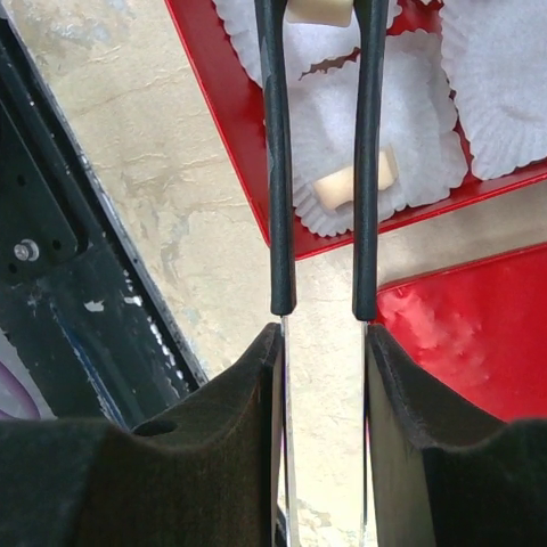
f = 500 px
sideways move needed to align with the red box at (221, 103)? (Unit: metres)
0.040 left

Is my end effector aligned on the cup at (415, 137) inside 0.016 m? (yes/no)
No.

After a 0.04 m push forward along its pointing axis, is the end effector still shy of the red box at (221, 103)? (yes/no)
Yes.

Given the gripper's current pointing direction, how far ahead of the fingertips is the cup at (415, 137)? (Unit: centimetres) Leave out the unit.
9.9

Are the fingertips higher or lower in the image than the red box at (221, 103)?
Lower.

